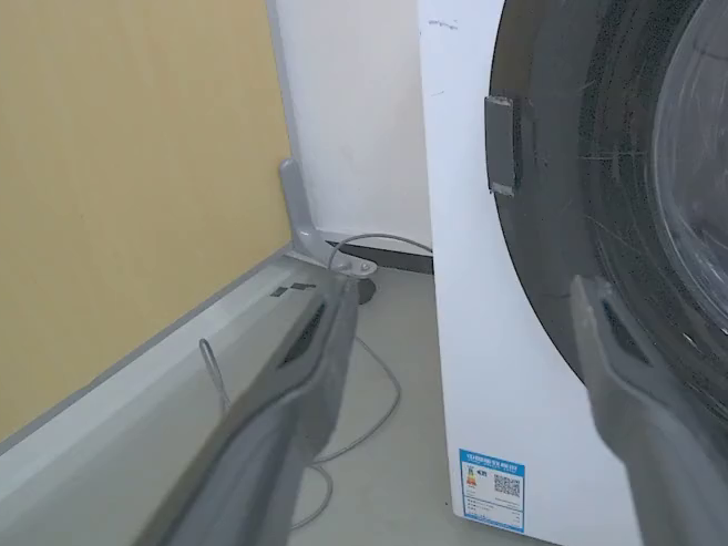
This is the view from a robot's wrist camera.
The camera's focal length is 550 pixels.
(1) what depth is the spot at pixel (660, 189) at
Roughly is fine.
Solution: Roughly 34 cm.
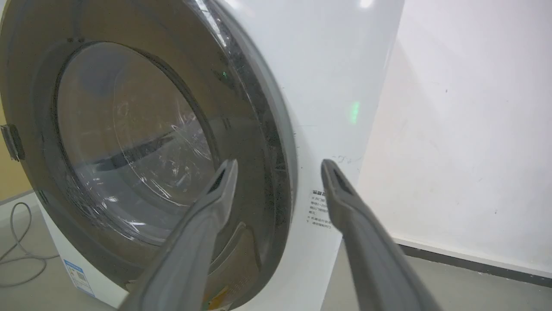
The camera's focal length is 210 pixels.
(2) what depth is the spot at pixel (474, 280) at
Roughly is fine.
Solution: Roughly 71 cm.
